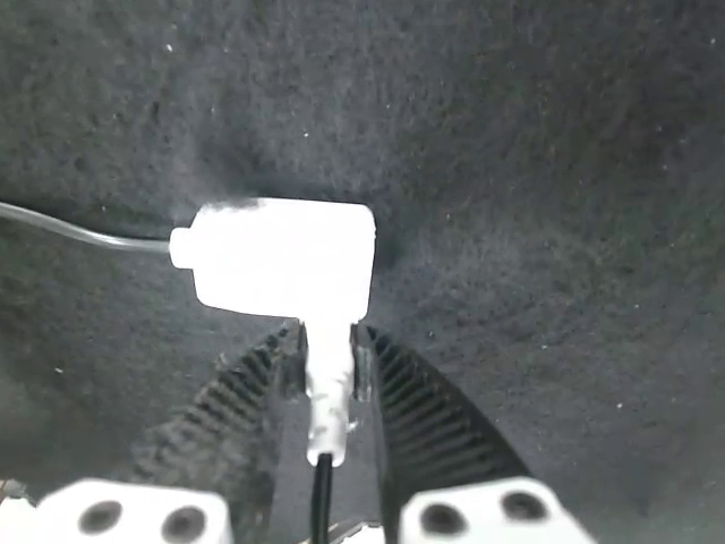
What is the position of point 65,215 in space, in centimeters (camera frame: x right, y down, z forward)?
(-8.4, -1.4, 15.0)

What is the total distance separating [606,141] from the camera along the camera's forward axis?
0.433ft

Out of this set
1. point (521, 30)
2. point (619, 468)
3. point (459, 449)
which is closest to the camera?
point (459, 449)

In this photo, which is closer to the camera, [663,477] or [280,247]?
[280,247]

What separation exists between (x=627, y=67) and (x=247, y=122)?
0.302 feet

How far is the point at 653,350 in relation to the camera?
0.176m

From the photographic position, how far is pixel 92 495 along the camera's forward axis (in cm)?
7.6

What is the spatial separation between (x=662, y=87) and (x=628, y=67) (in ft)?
0.035

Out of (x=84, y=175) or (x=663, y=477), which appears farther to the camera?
(x=663, y=477)

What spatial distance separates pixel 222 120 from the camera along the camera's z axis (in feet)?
0.428

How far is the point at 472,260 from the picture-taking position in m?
0.155

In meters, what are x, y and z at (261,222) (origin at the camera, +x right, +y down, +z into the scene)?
(-0.026, -0.011, 0.138)

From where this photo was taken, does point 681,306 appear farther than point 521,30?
Yes

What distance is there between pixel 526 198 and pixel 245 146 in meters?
0.077

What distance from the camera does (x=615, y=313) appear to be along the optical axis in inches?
6.53

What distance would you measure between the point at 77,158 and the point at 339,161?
0.229 feet

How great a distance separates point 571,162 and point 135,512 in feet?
0.407

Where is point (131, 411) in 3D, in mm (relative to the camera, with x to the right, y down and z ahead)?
(-89, 58, 204)

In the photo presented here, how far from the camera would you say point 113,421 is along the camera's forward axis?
208 millimetres

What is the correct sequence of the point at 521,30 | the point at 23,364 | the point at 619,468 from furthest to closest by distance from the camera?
the point at 619,468 → the point at 23,364 → the point at 521,30

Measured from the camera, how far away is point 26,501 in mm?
243

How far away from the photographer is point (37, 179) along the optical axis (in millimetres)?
142

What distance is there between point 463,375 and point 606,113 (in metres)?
0.099
